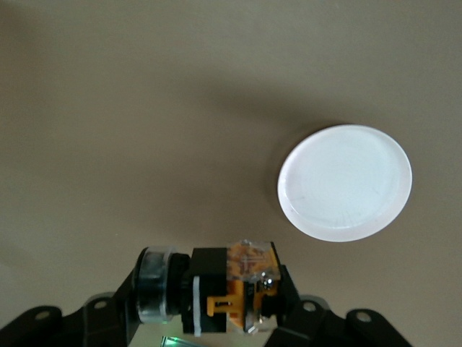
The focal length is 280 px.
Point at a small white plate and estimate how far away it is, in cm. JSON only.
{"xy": [345, 181], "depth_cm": 41.5}
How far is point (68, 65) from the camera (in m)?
0.40
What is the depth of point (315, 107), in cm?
38.0
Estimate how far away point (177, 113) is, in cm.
40.7
